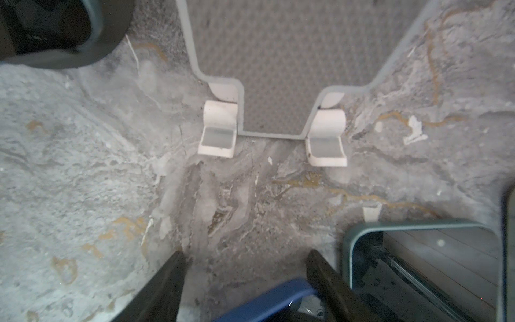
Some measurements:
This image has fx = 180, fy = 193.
I'd like to know the width of the white stand located at [324, 148]. (in centimeters)
1.7 centimetres
Need the white stand located at [324, 148]'s length. (in centimeters)
2.4 centimetres
How far from the camera would you say the white stand located at [324, 148] is (centimeters)?
8.4 centimetres
